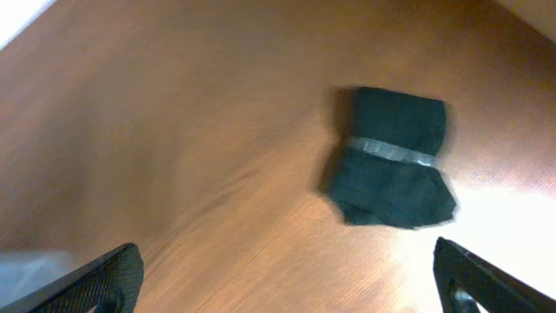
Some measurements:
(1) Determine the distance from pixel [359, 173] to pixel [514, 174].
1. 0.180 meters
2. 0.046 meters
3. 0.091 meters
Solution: 1
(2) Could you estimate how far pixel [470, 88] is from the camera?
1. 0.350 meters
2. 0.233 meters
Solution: 1
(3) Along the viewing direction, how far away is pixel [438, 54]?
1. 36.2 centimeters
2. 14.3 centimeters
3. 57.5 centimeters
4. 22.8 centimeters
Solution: 1
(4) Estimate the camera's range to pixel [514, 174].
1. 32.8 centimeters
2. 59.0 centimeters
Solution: 1
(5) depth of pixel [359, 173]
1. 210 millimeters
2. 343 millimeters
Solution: 2
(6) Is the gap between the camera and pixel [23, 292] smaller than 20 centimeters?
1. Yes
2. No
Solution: 2
